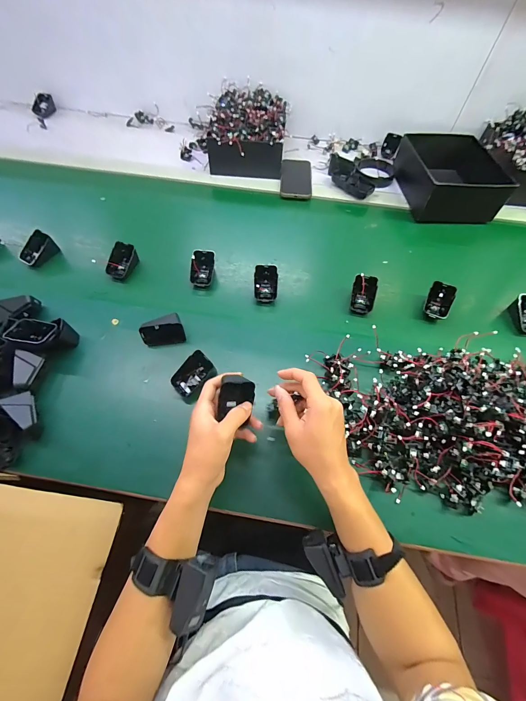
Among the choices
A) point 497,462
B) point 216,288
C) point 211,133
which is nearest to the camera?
point 497,462

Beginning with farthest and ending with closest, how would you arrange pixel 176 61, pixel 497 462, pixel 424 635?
pixel 176 61
pixel 497 462
pixel 424 635

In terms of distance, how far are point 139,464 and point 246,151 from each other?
68.1cm

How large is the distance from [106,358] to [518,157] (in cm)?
98.1

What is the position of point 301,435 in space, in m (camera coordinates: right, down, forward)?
(0.043, 0.097, 0.347)

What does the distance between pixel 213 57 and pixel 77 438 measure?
0.936 meters

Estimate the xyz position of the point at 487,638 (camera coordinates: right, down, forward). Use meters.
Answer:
(0.629, 0.810, 0.855)

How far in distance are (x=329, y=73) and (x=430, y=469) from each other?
0.936 m

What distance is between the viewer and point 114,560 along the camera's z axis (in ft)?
1.247

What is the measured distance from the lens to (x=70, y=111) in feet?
2.879

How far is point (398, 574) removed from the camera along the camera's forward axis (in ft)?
1.055

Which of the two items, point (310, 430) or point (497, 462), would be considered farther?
point (497, 462)

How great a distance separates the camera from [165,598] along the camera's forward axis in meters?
0.323

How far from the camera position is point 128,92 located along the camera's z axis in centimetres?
85.8

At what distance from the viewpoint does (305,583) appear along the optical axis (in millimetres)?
449

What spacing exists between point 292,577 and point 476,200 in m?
0.812

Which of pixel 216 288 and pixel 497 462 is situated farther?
pixel 216 288

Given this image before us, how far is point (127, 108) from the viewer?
2.888 ft

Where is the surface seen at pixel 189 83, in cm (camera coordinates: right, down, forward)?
(-19.6, -71.6, 81.5)

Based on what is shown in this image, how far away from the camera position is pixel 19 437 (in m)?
0.437

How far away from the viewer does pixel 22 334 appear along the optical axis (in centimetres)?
47.5

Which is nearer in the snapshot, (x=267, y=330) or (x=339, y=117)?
(x=267, y=330)

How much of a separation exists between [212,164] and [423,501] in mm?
797
